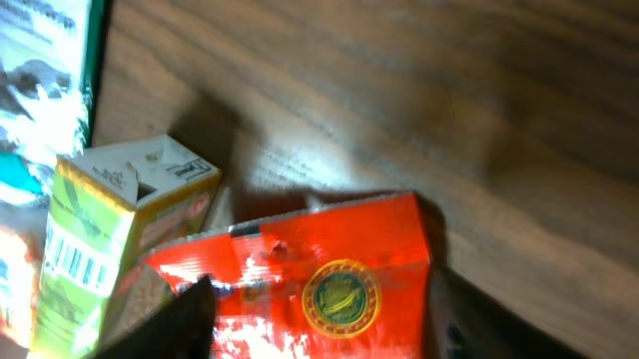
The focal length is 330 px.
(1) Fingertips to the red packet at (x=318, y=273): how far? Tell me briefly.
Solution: The separation between the fingertips and the red packet at (x=318, y=273) measures 1.0 in.
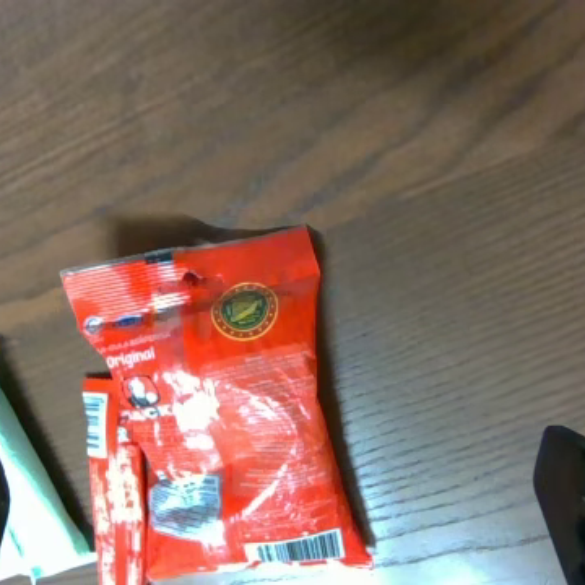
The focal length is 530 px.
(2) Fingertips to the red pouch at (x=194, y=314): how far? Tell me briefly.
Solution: The separation between the fingertips and the red pouch at (x=194, y=314) measures 5.6 in.
